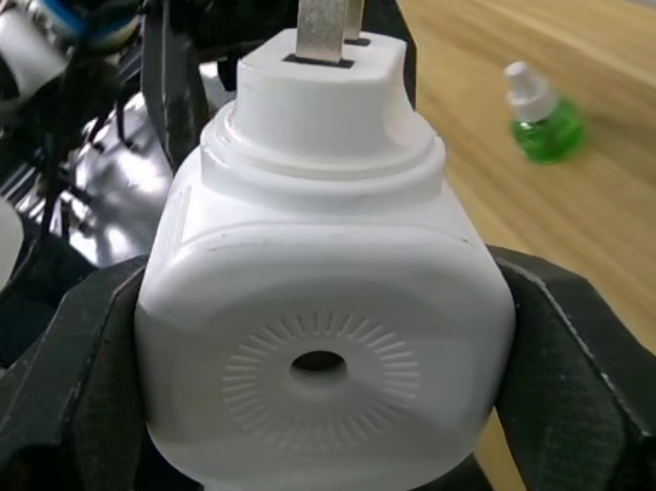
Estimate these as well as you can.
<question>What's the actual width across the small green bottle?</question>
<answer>~1.5 inches</answer>
